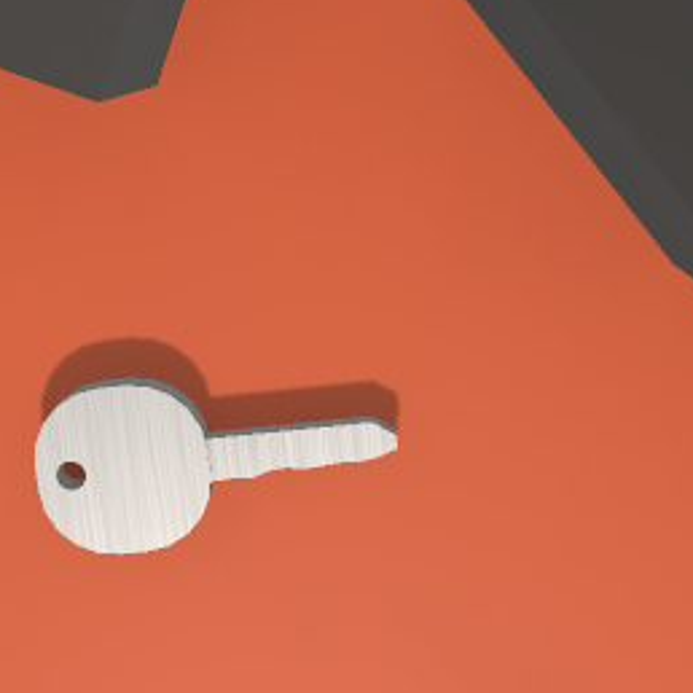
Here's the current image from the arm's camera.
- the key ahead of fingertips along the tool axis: 5.3 cm.
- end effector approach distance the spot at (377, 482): 5.6 cm.
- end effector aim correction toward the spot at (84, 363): Left 2.0 cm; up 0.9 cm.
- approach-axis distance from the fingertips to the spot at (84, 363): 5.8 cm.
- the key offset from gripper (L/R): Left 0.9 cm.
